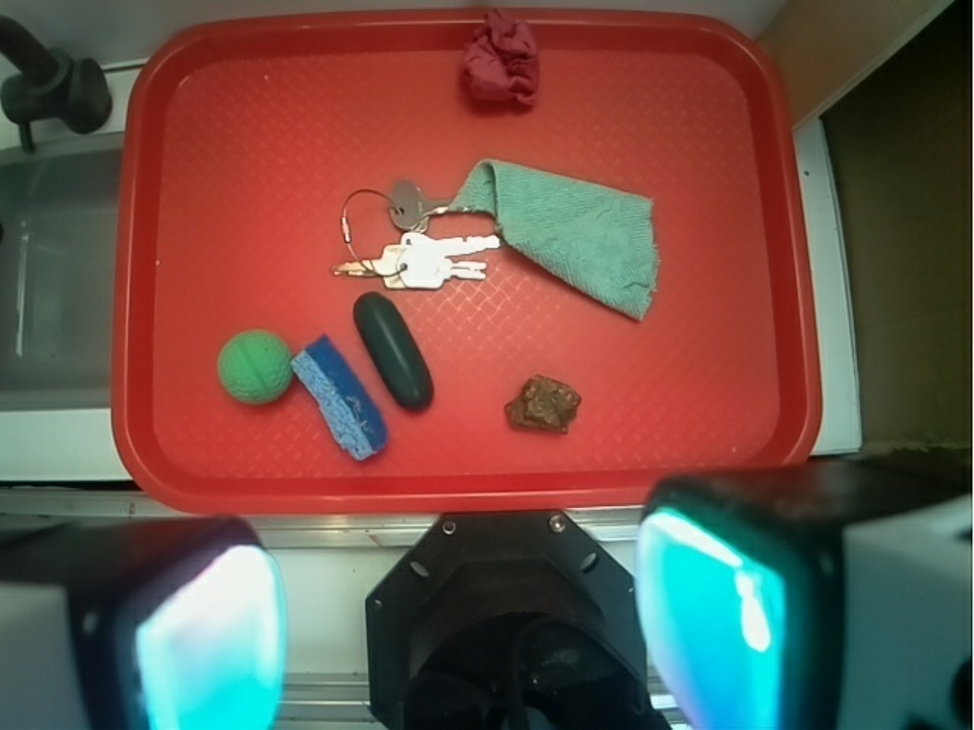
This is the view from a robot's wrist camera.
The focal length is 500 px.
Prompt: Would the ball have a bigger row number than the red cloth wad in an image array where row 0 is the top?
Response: Yes

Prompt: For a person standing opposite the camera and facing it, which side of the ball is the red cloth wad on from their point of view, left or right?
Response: Left

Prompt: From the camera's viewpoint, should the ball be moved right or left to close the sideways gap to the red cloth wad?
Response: Right

